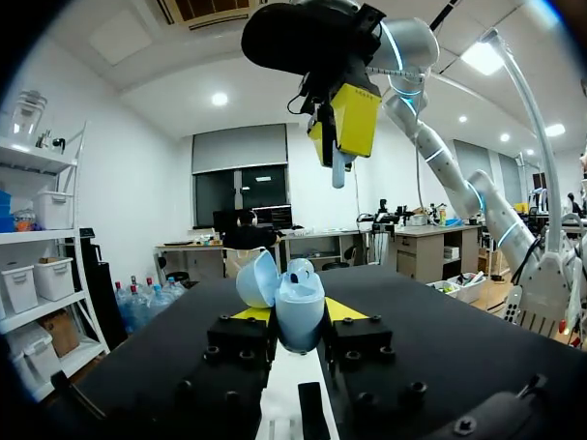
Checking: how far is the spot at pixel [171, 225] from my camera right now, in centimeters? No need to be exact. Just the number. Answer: 274
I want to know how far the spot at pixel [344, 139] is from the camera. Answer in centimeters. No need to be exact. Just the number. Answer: 10
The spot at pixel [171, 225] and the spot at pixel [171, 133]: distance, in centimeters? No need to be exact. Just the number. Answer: 149
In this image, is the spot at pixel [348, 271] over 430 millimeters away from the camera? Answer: yes
